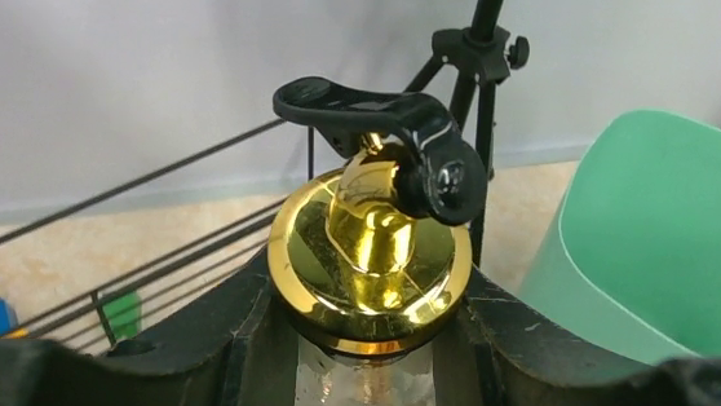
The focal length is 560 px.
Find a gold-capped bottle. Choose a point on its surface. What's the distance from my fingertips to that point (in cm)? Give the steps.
Where the fingertips would meet: at (363, 246), depth ≈ 14.9 cm
Gold-capped bottle: at (367, 247), depth ≈ 9.7 cm
Forward = object depth - fingertip depth = 9.7 - 14.9 = -5.2 cm
Right of the fingertips ≈ 0.1 cm
Down from the fingertips ≈ -0.6 cm
Straight-line distance = √(forward² + right² + down²) = √((-5.2)² + 0.1² + (-0.6)²) = 5.2 cm
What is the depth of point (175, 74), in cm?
57.9
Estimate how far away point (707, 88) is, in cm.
78.2
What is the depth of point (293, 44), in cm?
58.4
